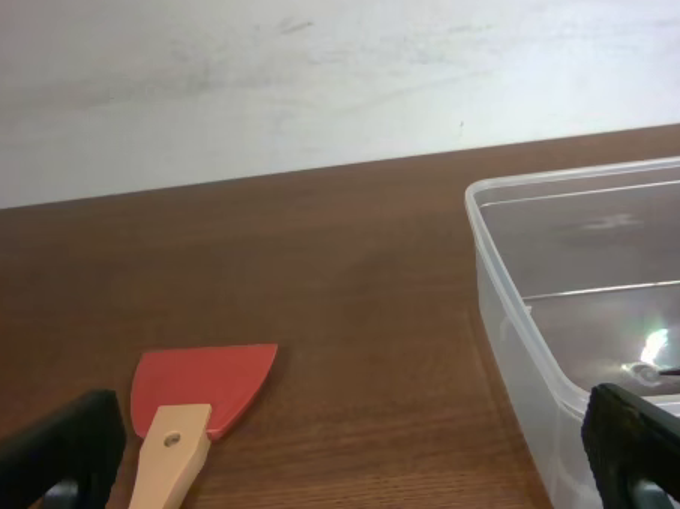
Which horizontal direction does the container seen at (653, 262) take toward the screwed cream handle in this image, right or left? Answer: left
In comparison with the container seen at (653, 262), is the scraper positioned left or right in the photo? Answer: left
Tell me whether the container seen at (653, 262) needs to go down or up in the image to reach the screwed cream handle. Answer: down
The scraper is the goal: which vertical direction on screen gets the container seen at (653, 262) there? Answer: down
